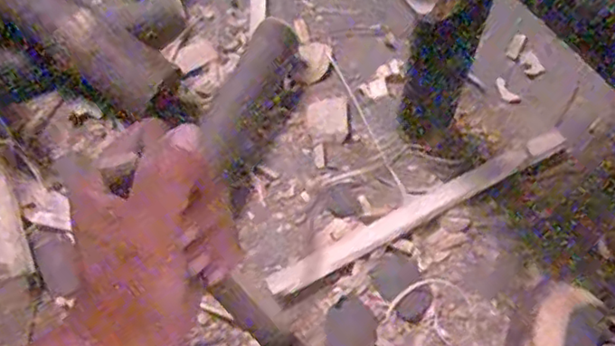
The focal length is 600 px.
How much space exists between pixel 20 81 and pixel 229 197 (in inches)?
10.59

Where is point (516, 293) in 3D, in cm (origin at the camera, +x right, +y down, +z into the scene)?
(21.8, 12.5, 62.9)

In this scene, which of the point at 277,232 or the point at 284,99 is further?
the point at 284,99

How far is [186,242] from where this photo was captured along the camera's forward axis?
0.677m

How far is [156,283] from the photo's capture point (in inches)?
25.78

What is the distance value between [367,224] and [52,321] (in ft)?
1.138

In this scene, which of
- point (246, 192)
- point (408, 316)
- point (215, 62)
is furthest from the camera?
point (215, 62)

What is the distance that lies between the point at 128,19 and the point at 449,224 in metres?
0.461

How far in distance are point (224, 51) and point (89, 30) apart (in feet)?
0.556

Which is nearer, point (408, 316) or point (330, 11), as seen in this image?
point (408, 316)

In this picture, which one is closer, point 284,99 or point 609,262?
point 609,262

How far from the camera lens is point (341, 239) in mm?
655

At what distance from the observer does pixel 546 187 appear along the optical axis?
0.679 metres

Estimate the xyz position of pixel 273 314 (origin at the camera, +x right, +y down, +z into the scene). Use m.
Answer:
(-0.035, 0.147, 0.629)

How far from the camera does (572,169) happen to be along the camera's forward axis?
0.688 m

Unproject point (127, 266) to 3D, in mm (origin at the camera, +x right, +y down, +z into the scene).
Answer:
(-198, 103, 666)

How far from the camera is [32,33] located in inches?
27.13

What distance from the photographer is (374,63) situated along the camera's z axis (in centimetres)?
76.3

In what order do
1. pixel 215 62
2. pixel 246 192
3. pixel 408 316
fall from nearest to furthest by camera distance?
pixel 408 316 → pixel 246 192 → pixel 215 62

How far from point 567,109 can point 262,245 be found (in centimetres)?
39.5

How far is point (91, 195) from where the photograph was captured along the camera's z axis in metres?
0.701

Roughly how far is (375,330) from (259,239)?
0.159 meters

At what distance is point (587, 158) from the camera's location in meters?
0.694
